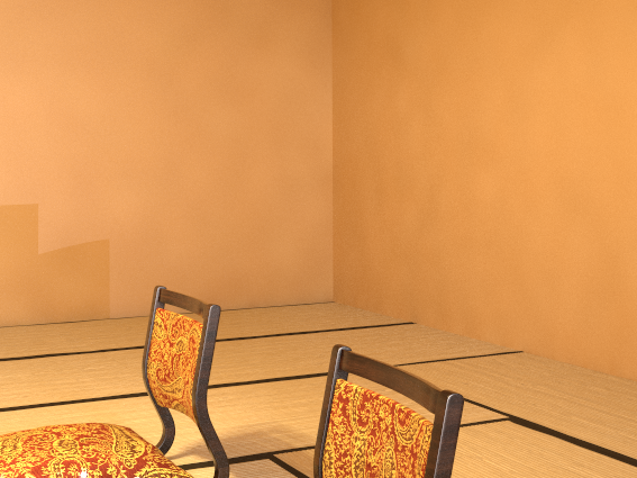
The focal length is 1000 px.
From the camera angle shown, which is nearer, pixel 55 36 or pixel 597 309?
pixel 597 309

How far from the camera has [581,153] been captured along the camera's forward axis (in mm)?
4429

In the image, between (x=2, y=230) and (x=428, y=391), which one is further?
(x=2, y=230)

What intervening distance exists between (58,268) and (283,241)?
1.44 m

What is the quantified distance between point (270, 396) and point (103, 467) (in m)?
1.44

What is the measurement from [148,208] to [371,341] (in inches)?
66.3

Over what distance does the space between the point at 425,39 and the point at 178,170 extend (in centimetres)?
168

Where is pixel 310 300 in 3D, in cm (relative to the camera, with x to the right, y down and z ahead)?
(-5, 40, 649)

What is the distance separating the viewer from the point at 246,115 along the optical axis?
20.3 ft

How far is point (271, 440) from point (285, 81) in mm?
3427

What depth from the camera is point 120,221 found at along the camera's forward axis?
587 centimetres

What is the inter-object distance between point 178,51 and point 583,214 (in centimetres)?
273

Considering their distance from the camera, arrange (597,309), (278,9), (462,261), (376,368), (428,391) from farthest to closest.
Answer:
1. (278,9)
2. (462,261)
3. (597,309)
4. (376,368)
5. (428,391)

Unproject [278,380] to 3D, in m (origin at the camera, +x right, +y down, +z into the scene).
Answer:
(-0.17, 0.60, 4.20)

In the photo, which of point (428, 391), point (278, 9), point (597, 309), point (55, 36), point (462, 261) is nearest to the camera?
point (428, 391)

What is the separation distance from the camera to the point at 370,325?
5.61m

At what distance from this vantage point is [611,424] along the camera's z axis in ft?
11.5

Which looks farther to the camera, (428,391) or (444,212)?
(444,212)

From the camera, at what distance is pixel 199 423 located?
2636 millimetres

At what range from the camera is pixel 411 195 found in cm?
567

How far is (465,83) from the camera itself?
517 cm

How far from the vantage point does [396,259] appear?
5848 mm

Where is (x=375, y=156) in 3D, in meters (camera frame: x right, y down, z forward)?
(0.34, -0.49, 6.00)
